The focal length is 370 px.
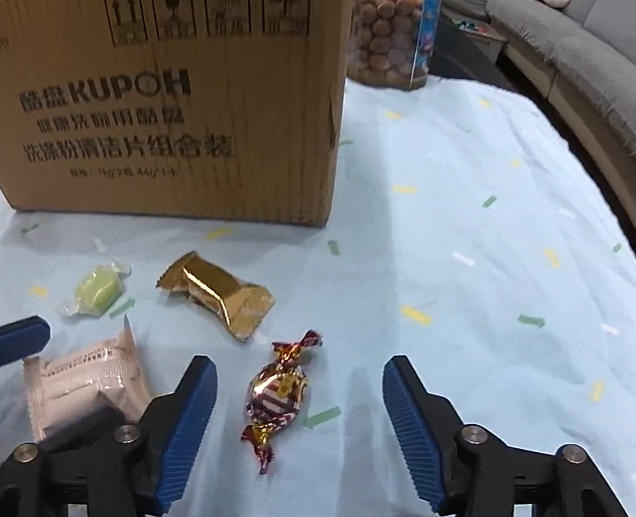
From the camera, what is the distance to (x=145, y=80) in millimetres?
131

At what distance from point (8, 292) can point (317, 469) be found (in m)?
0.20

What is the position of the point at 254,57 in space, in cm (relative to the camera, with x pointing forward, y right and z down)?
(12.5, -2.4, -7.8)

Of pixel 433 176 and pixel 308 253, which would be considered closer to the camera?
pixel 308 253

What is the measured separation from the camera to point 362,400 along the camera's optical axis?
144 millimetres

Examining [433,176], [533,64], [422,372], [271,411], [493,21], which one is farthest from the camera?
[493,21]

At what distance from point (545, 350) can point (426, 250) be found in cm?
8.6

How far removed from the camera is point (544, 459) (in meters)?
0.07

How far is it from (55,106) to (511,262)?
264 millimetres

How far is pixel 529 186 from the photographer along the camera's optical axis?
0.24 metres

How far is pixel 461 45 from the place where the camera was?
0.49m

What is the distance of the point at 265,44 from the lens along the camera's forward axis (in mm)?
120

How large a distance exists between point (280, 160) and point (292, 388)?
101 millimetres

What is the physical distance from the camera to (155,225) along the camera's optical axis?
7.83 inches

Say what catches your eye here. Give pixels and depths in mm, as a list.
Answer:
- green candy (98, 292): 160 mm
- gold-wrapped bar (218, 292): 159 mm
- red-and-gold twisted candy (277, 393): 131 mm
- cardboard box (176, 94): 137 mm
- cookie jar (392, 23): 279 mm

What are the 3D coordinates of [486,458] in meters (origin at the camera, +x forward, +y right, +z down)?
(0.066, 0.038, 0.044)

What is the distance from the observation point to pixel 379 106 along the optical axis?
29.9cm

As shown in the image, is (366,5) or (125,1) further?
(366,5)
